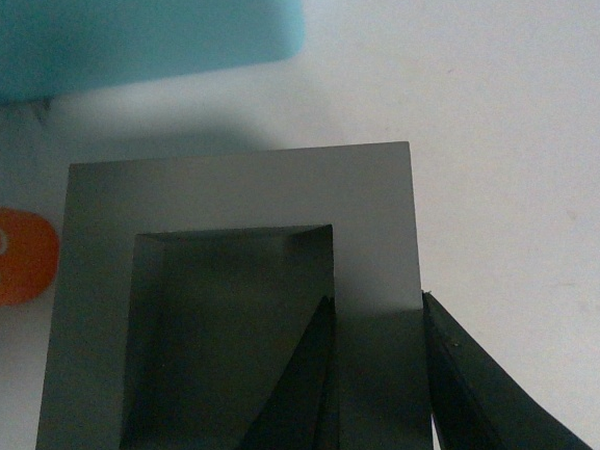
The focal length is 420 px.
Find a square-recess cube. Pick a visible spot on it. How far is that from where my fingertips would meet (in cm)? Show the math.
Where the fingertips would meet: pixel (358, 303), depth ≈ 10.0 cm
Square-recess cube: pixel (199, 262), depth ≈ 11.2 cm
Forward = object depth - fingertip depth = 11.2 - 10.0 = 1.2 cm
Right of the fingertips ≈ -4.2 cm
Down from the fingertips ≈ -0.9 cm
Total distance = √(forward² + right² + down²) = √(1.2² + (-4.2)² + (-0.9)²) = 4.5 cm
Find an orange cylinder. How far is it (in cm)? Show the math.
Location: (26, 242)
Edges: (25, 212), (25, 300)
Span in pixels = 300 - 212 = 88 px
Actual span ≈ 4.0 cm
Distance = focal length × actual span / span in pixels = 420 × 4.0 / 88 = 19.1 cm
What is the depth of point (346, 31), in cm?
20.7
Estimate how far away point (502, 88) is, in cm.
19.4
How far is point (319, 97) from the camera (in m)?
0.203
